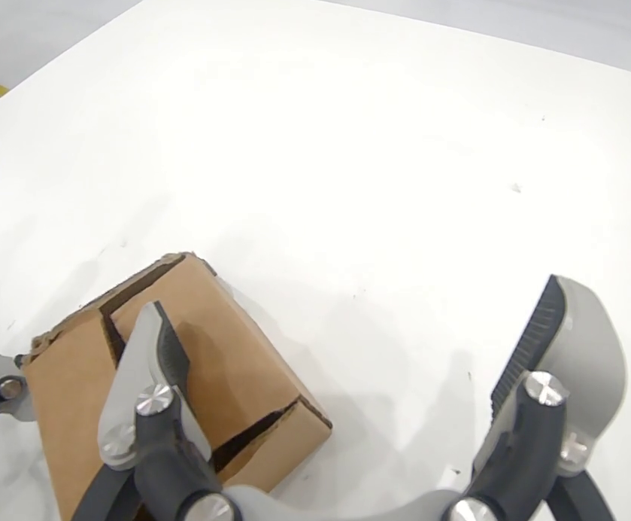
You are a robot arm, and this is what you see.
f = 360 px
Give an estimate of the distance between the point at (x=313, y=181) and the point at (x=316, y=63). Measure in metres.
The distance is about 0.156 metres.
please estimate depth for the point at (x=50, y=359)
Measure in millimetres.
Somewhere near 145 millimetres.
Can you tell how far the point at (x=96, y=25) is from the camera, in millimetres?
That's 2118 millimetres.
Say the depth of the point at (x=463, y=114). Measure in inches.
11.7 inches.
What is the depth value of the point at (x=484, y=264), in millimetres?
Roughly 220 millimetres.
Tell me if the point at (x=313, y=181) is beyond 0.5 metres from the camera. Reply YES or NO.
NO
